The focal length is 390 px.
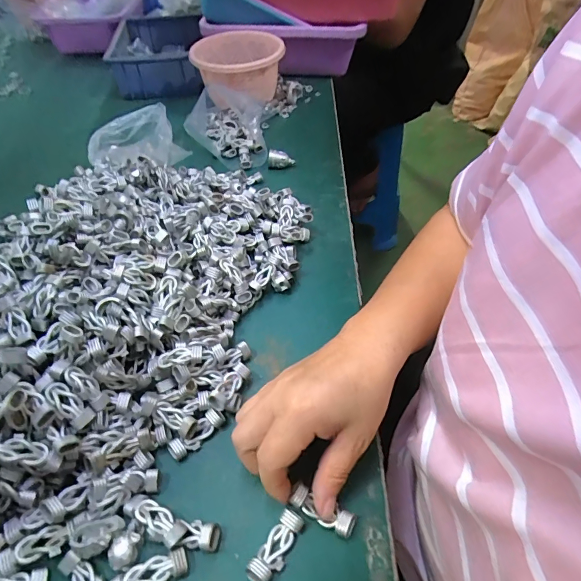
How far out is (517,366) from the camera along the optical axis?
0.684ft

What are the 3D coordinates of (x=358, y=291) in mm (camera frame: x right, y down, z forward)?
(69, 1, 398)

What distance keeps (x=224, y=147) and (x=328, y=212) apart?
0.19 meters

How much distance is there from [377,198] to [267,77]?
78.3 cm

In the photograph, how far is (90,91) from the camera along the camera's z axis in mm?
712

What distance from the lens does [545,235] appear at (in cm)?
19.6

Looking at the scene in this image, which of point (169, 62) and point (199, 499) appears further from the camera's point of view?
point (169, 62)

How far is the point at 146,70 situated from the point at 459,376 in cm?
68.0

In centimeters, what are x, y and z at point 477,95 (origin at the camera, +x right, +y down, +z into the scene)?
(85.9, -89.6, 179.6)

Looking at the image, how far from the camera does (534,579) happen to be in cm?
16.8

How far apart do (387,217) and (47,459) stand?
129.8 centimetres

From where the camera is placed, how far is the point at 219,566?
247 mm

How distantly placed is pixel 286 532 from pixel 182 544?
0.07 metres

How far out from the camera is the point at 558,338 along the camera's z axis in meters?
0.19

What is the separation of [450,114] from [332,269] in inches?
69.90

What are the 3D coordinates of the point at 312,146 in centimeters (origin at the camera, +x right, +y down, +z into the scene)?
(3.4, -21.7, 58.8)

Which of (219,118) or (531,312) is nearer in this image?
(531,312)

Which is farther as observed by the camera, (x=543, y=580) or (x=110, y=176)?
(x=110, y=176)

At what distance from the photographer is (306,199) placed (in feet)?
1.66

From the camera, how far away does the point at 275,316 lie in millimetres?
375

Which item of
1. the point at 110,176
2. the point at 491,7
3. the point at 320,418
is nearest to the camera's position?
the point at 320,418

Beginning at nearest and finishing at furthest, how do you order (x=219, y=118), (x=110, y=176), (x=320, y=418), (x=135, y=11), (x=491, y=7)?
(x=320, y=418)
(x=110, y=176)
(x=219, y=118)
(x=135, y=11)
(x=491, y=7)

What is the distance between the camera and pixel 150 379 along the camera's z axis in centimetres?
31.8
